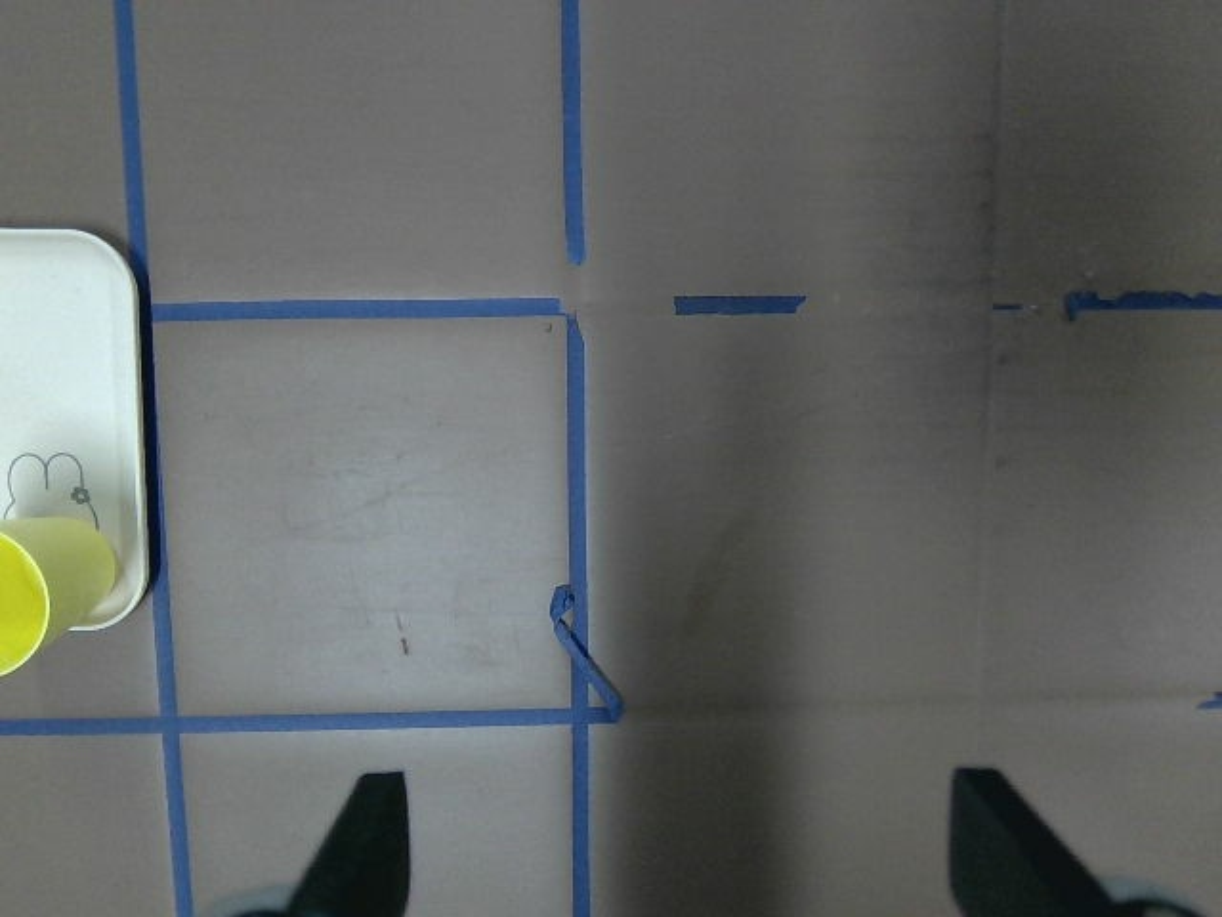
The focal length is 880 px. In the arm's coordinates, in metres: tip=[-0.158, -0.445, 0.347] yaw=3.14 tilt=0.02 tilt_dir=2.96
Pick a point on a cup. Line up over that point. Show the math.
Cup: at (58, 562)
Where the gripper would land: (623, 495)
Error right in the image: about -0.284 m
Error up in the image: about -0.020 m
Image right, in the arm's axes = (cos(yaw), sin(yaw)) = (cos(3.14), sin(3.14)) = (-1.000, 0.002)
Image up, in the arm's axes = (-sin(yaw), cos(yaw)) = (-0.002, -1.000)
Move = error right * image right + error up * image up = -0.284 * (-1.000, 0.002) + (-0.020) * (-0.002, -1.000) = (0.284, 0.019) m
New position = tip + move = (-0.158, -0.445) + (0.284, 0.019) = (0.126, -0.426) m
Length of the move = sqrt(0.284^2 + 0.019^2) = 0.285 m
Lined up before moving (within 0.02 m)? 0.285 >= 0.02, so no
